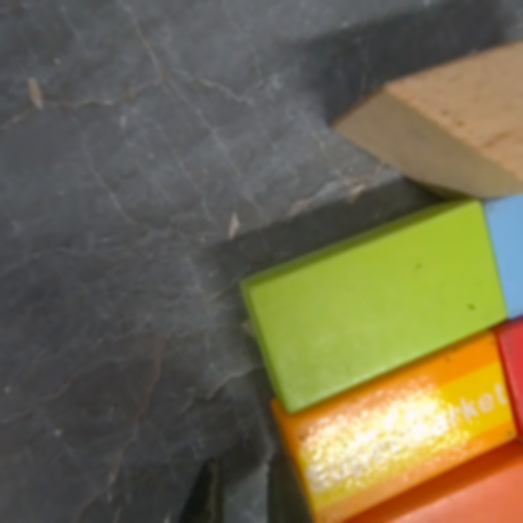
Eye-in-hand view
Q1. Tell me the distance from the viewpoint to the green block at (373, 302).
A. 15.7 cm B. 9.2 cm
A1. B.

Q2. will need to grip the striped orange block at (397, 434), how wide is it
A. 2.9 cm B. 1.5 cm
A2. A.

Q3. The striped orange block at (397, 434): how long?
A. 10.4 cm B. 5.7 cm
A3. B.

